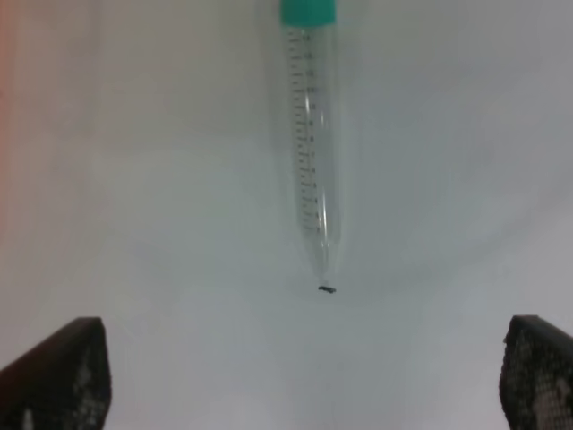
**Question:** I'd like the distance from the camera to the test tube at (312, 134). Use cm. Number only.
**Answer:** 23.6

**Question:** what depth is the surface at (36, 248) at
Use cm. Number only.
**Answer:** 25.6

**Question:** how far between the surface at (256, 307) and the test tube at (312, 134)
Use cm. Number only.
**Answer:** 8.5

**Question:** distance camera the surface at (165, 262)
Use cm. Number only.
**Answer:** 25.3

